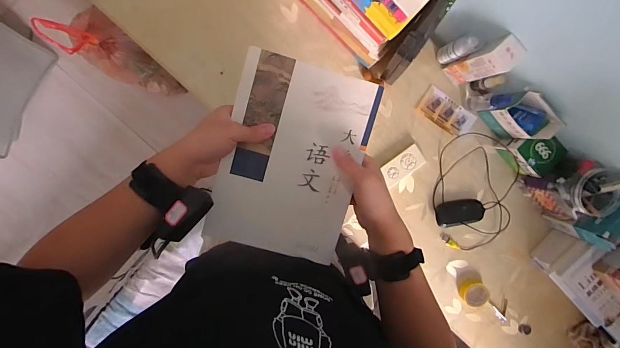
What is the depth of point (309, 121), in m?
0.446
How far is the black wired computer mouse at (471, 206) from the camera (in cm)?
73.7
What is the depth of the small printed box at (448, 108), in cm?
73.0
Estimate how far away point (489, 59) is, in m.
0.599
